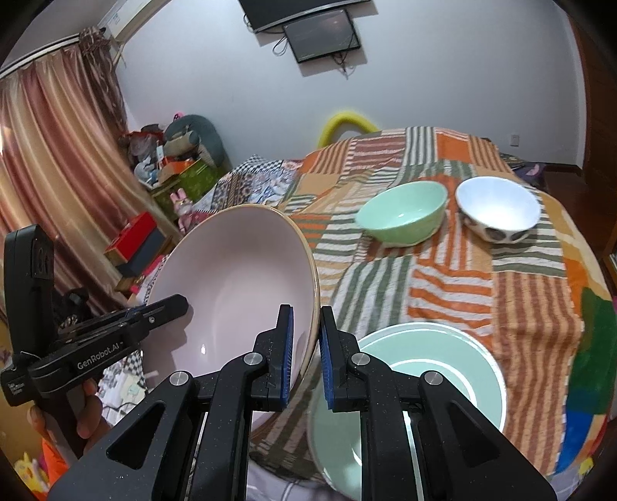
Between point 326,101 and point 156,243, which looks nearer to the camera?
point 156,243

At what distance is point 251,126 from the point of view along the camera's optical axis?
1463mm

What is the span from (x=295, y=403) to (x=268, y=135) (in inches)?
64.24

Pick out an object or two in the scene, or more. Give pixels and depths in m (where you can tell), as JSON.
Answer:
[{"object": "large pink deep plate", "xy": [239, 278], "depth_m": 0.177}, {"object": "mint bowl", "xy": [401, 216], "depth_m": 0.365}, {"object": "patchwork-covered table", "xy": [462, 289], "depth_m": 0.238}, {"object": "mint green plate", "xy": [408, 370]}]

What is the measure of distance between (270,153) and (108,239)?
1297 millimetres

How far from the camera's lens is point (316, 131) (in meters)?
1.419

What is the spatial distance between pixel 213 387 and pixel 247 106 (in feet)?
5.600

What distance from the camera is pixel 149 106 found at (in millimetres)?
1380

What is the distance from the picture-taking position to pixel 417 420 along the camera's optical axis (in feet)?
0.185

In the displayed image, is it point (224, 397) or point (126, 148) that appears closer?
point (224, 397)

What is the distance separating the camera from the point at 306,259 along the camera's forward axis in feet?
0.402

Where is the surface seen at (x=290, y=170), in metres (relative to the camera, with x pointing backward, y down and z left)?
(-0.931, -0.351, 0.048)

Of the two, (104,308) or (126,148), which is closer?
(104,308)

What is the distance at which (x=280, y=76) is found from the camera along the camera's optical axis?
46.41 inches

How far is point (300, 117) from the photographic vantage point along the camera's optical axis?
4.488ft

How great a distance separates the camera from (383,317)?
0.842ft

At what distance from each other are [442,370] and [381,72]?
4.956 ft

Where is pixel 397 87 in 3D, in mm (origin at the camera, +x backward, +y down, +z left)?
(-1087, -1017, -572)
